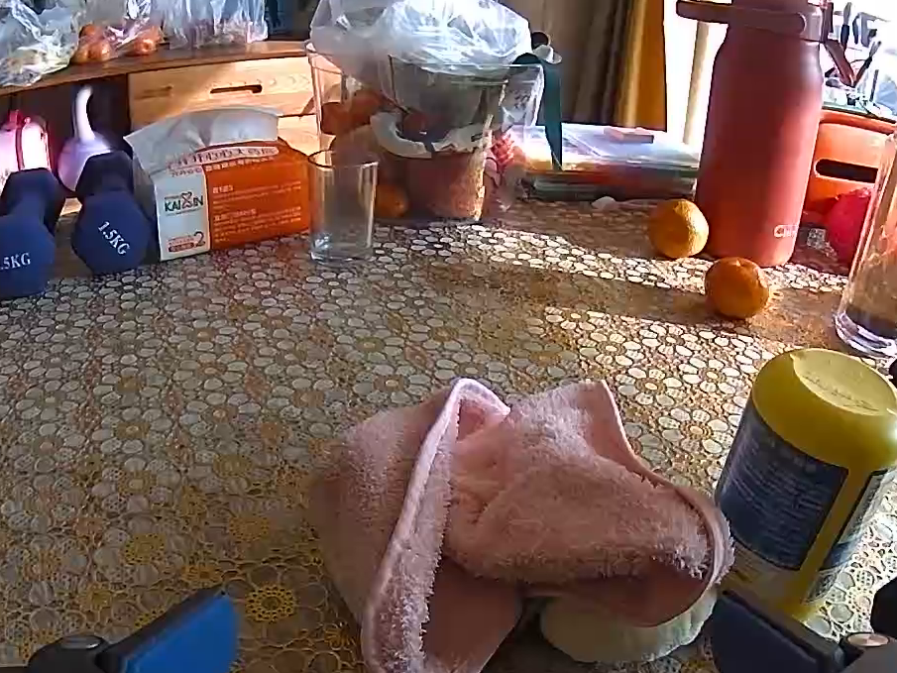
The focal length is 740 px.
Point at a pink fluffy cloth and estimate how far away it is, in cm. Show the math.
Position in the image: (452, 509)
Endpoints: (338, 589), (648, 466)
Apparent span = sqrt((648 - 338)**2 + (589 - 466)**2) = 334 px
Real span ~ 11.9 cm
Depth = focal length * real span / apparent span = 740 * 11.9 / 334 = 26.4 cm
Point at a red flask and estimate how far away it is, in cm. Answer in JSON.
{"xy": [766, 98], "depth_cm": 54.4}
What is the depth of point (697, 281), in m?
0.582
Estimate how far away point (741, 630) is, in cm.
11.2
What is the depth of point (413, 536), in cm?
24.9
